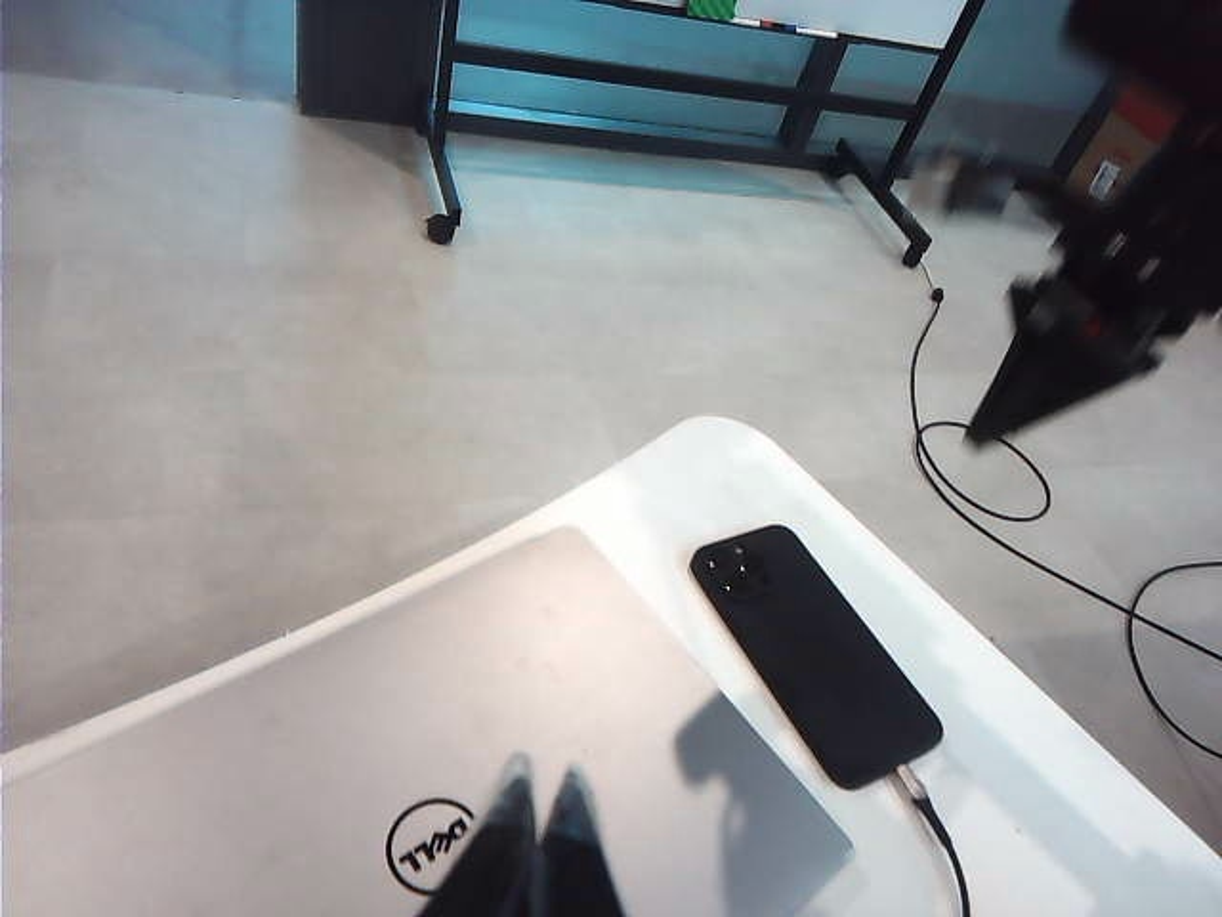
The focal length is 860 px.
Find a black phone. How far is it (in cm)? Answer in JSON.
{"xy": [810, 648], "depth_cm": 49.4}
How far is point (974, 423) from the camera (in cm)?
41.0
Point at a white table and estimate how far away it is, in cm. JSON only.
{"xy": [1039, 763], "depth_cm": 49.8}
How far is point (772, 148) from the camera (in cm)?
249.4
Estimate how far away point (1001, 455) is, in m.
1.831
